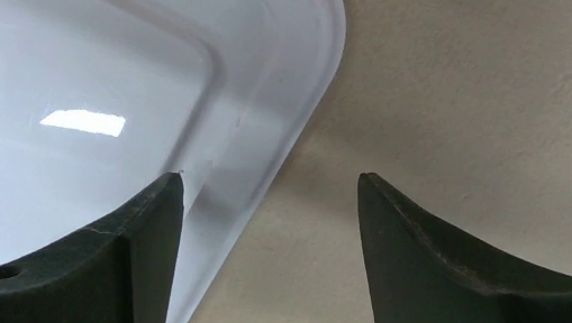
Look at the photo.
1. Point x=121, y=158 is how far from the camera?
16.1 centimeters
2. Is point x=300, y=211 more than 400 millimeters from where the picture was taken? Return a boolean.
false
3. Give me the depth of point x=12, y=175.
16.1 centimeters
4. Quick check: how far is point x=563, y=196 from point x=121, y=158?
15.7 centimeters
